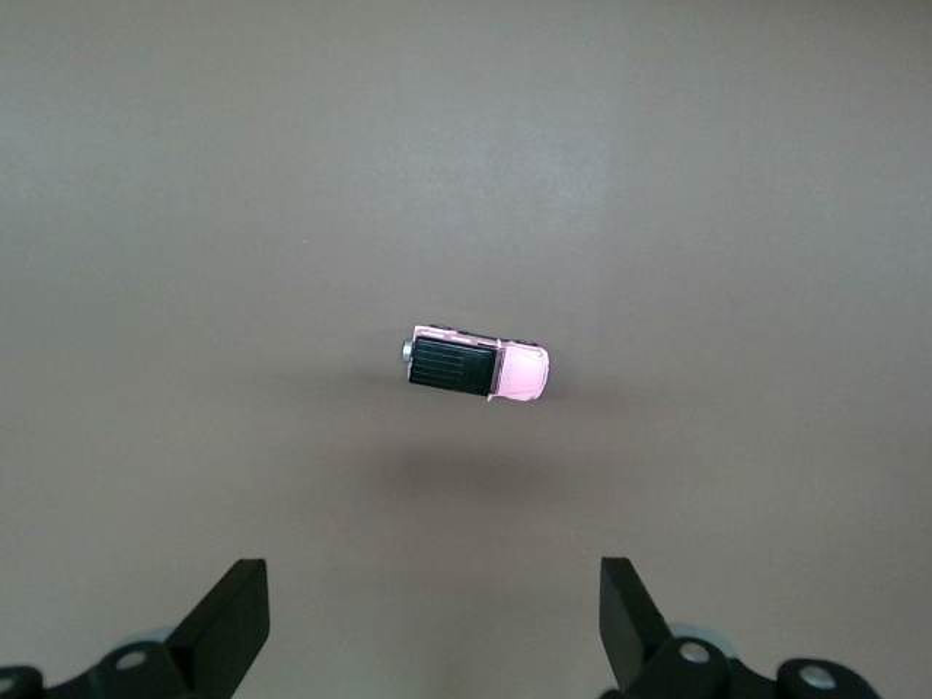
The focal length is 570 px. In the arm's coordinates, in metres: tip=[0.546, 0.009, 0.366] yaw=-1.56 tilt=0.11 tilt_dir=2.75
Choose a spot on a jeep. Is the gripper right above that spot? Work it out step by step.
Jeep: at (479, 366)
Where the gripper would land: (473, 361)
Offset right in the image ≈ 0.005 m
Offset up in the image ≈ -0.004 m
Image right, in the arm's axes = (cos(yaw), sin(yaw)) = (cos(-1.56), sin(-1.56)) = (0.011, -1.000)
Image up, in the arm's axes = (-sin(yaw), cos(yaw)) = (1.000, 0.011)
Move = offset right · image right + offset up · image up = 0.005 · (0.011, -1.000) + (-0.004) · (1.000, 0.011) = (-0.004, -0.005) m
Goal = tip + move = (0.546, 0.009) + (-0.004, -0.005) = (0.542, 0.004) m
Length of the move = √((-0.004)² + (-0.005)²) = 0.006 m
Lined up (within 0.02 m)? 0.006 < 0.02, so yes
